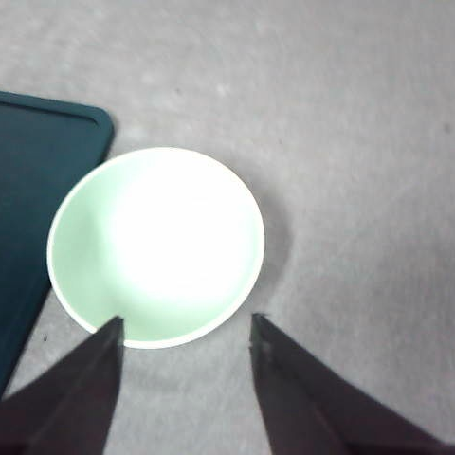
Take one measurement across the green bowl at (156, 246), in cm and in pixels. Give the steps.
Actual size ~ 13.6 cm
Edge pixels: (59, 208), (253, 285)
Size in pixels = sqrt((253 - 59)**2 + (285 - 208)**2) = 209 px
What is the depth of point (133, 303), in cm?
30.9
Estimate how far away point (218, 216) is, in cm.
32.6
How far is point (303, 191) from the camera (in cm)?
33.3
